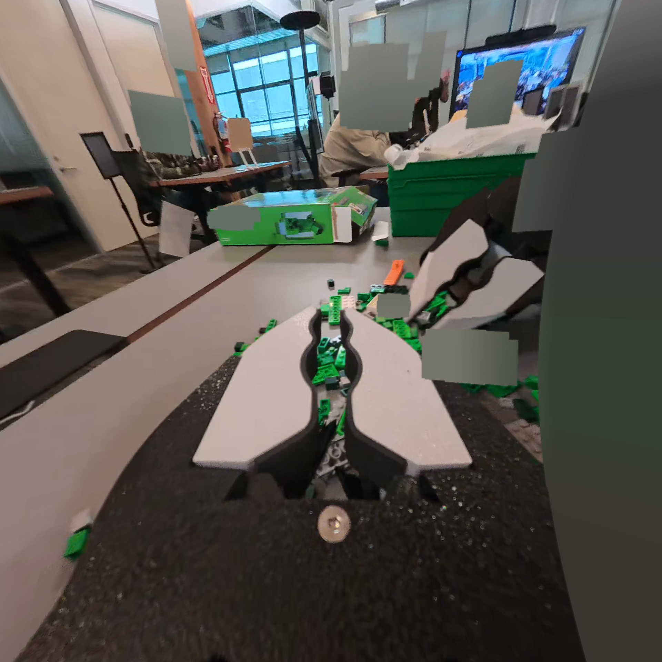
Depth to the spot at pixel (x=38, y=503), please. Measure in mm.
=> 174 millimetres
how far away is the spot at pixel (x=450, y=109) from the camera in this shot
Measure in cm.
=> 492.9 centimetres
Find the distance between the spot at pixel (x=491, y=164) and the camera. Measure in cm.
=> 43.8 centimetres
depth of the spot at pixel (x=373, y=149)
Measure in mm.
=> 1878 millimetres
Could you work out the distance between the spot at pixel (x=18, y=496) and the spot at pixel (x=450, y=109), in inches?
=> 261.9 inches
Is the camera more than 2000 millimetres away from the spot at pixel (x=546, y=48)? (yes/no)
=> yes
